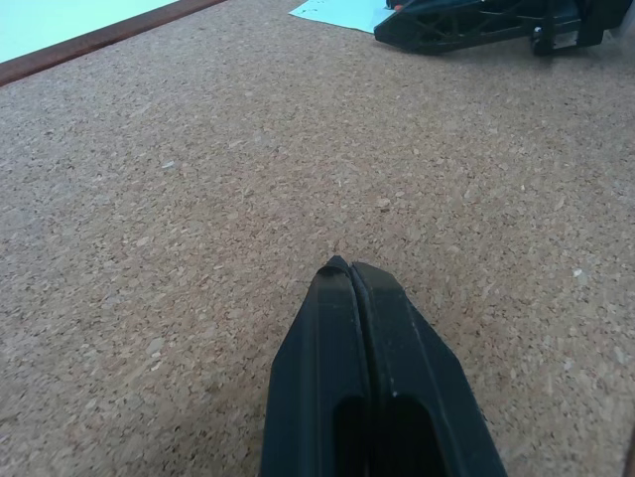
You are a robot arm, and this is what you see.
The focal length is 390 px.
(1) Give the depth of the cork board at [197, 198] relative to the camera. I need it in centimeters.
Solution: 12.6
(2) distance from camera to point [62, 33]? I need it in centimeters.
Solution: 21.1
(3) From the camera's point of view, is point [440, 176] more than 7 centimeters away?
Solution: Yes.
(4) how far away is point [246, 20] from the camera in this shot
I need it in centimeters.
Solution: 22.0
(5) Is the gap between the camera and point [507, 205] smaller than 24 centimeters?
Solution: Yes.
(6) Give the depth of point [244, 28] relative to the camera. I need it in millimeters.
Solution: 213
